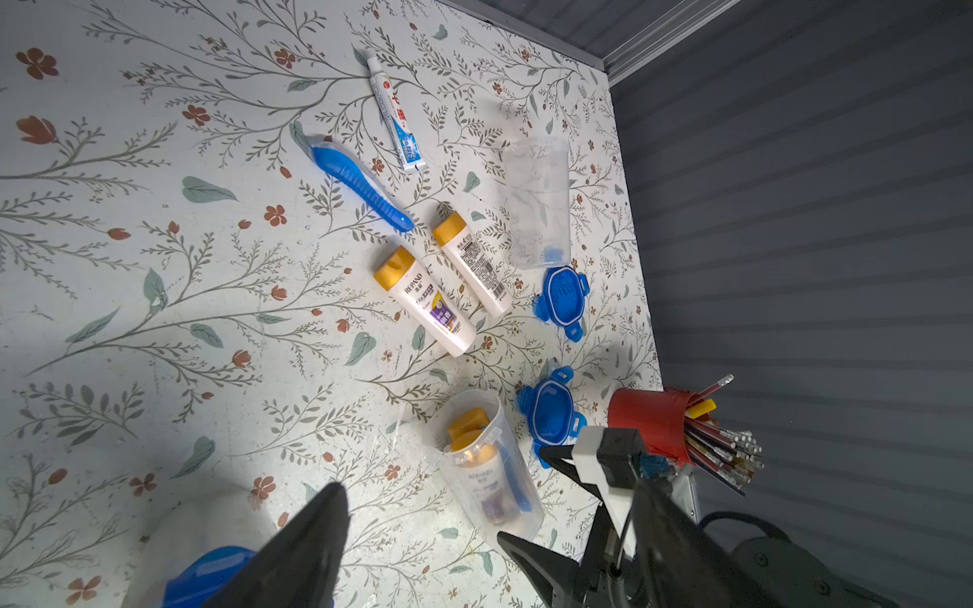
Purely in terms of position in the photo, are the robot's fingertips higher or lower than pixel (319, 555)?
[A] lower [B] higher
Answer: B
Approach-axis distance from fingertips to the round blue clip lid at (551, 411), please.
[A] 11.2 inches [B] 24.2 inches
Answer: A
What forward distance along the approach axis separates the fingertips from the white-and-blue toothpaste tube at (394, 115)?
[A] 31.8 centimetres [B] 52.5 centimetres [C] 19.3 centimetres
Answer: A
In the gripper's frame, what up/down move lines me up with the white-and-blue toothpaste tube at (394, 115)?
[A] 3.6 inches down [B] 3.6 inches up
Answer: B
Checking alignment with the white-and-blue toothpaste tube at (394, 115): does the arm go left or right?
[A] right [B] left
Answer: B
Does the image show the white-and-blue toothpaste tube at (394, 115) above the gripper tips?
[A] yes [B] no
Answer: A
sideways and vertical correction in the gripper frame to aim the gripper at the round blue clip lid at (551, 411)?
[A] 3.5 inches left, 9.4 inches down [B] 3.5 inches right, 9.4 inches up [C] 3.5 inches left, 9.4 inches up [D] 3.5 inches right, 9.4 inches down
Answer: D
